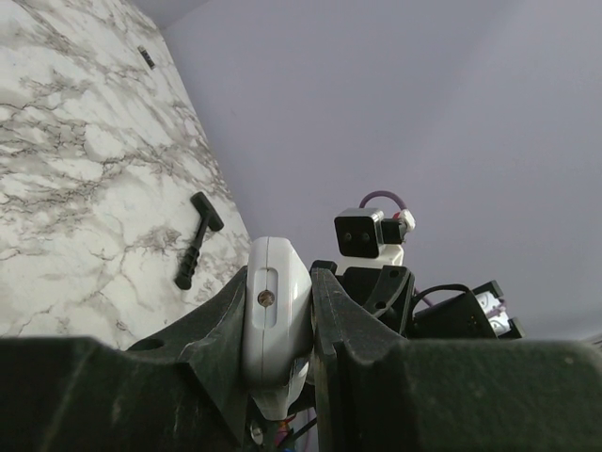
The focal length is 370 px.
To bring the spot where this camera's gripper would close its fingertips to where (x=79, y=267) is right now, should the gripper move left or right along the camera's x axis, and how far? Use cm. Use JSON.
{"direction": "left", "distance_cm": 19.3}

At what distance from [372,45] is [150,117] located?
0.492 meters

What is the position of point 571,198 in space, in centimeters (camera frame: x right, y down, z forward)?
(54.3, -6.5, 73.9)

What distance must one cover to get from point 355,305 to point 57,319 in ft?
0.910

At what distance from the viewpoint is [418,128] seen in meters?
0.781

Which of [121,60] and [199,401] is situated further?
[121,60]

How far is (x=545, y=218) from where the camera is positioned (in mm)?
749

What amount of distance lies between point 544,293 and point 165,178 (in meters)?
0.767

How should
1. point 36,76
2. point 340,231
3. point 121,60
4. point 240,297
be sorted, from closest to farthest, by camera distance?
1. point 240,297
2. point 340,231
3. point 36,76
4. point 121,60

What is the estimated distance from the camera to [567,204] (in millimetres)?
741

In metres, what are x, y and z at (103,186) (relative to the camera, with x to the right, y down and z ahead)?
(-0.222, -0.048, 0.406)

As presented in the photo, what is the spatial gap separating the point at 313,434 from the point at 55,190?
0.572m

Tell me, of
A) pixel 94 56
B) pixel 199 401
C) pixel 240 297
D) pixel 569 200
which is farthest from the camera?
pixel 569 200

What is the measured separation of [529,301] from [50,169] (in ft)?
2.790

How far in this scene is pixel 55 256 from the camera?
0.305 m

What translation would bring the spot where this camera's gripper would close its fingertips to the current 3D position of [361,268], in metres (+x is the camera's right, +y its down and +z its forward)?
(0.057, 0.014, 0.170)

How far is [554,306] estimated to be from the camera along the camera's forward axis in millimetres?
756

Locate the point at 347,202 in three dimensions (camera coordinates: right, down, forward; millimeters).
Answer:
(97, -61, 814)

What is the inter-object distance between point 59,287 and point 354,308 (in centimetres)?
28.9

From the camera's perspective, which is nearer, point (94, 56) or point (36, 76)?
point (36, 76)

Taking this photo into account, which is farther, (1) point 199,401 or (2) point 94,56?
(2) point 94,56

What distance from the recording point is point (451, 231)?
2.563ft

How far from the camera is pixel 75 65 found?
0.453 metres

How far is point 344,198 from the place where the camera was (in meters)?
0.815

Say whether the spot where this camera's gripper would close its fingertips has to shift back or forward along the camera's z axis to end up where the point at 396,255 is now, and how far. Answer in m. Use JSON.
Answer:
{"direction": "forward", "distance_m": 0.183}

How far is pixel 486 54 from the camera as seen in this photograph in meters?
0.750

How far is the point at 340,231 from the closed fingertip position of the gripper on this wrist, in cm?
19.9
